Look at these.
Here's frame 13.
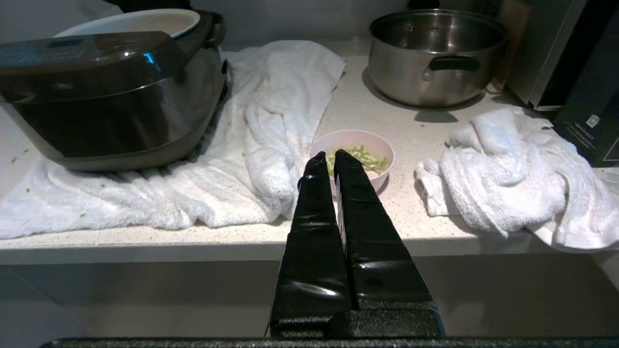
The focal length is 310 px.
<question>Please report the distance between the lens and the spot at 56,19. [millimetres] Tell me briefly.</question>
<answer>Maybe 773 millimeters.</answer>
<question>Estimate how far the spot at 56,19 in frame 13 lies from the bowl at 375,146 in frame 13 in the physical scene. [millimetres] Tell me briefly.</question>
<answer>About 867 millimeters.</answer>
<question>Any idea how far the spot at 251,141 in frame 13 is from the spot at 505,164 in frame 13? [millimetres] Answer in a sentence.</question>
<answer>It comes to 357 millimeters.</answer>
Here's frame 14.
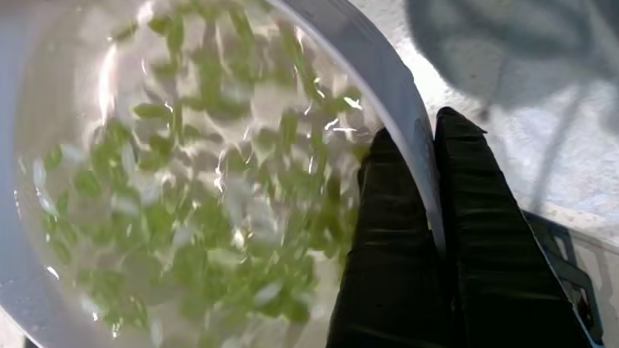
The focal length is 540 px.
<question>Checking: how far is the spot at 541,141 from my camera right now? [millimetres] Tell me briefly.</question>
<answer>Looks like 331 millimeters.</answer>
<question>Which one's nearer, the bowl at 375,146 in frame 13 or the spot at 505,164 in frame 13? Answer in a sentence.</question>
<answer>The spot at 505,164 in frame 13 sits closer.</answer>
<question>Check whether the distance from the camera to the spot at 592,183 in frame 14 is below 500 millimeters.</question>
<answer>yes</answer>
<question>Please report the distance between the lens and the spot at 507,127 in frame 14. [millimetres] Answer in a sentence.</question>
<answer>It's about 338 millimeters away.</answer>
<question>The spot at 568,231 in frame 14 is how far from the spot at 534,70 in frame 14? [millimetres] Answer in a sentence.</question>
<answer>I'd say 116 millimeters.</answer>
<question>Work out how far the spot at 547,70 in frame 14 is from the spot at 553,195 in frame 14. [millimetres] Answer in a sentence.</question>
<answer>It's about 84 millimeters.</answer>
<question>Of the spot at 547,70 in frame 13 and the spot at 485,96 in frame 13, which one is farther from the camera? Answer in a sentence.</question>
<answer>The spot at 485,96 in frame 13 is deeper.</answer>
